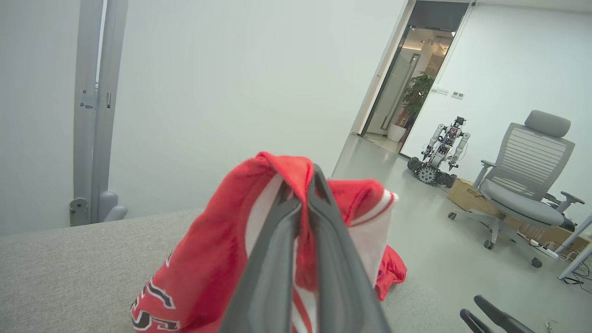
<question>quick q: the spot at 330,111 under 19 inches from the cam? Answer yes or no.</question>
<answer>no</answer>
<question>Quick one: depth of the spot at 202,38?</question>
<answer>21.9 inches</answer>
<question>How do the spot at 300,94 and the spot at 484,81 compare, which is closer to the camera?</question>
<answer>the spot at 300,94</answer>
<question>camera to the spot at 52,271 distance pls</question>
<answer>9.7 inches</answer>
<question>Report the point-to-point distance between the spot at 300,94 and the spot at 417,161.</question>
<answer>120.7 inches</answer>
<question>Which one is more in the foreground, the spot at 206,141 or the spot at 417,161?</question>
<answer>the spot at 206,141</answer>
